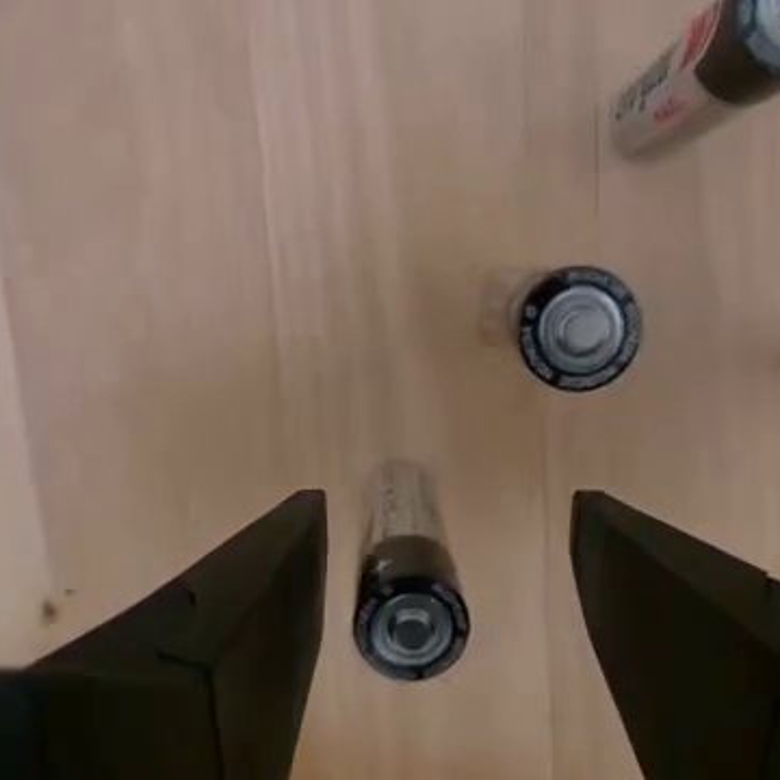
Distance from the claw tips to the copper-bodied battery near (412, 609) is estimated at 1 in.
